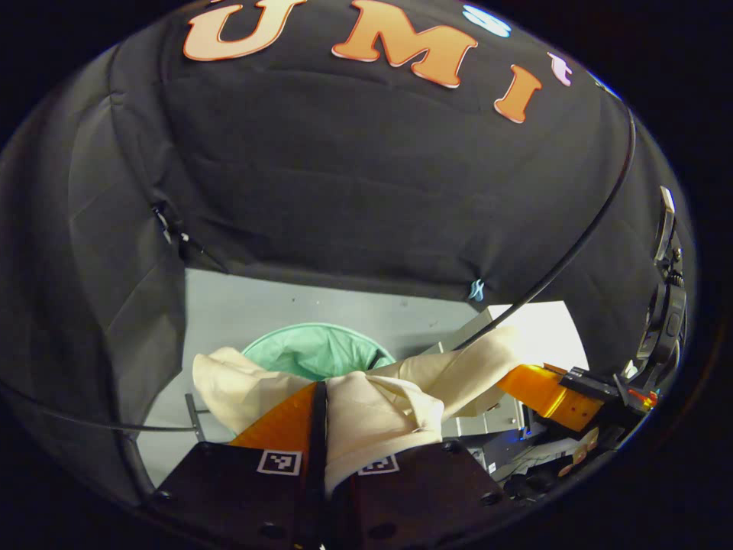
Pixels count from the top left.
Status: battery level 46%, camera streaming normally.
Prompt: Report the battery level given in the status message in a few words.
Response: 46%

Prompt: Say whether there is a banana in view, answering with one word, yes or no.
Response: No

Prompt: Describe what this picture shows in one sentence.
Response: A fisheye view shows a gripper holding a cream-coloured cloth above a green fabric bin, with black sheeting and large letters behind it.

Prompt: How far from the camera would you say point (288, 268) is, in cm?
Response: 101.1

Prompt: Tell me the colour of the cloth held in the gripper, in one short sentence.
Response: The cloth is cream.

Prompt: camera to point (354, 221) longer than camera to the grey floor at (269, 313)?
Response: No

